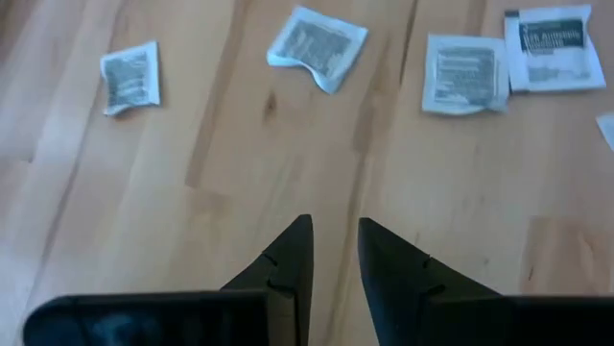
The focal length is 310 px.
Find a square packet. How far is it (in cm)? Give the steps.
Location: (465, 71)
Endpoints: (425, 74), (507, 77)
Size in pixels = √((507 − 425)² + (77 − 74)²) = 82 px
Physical size ≈ 5.0 cm
Depth = focal length × physical size ÷ size in pixels = 310 × 5.0 ÷ 82 = 18.9 cm
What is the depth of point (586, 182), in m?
0.177
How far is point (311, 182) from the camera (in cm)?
20.3
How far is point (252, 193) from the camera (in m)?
0.208
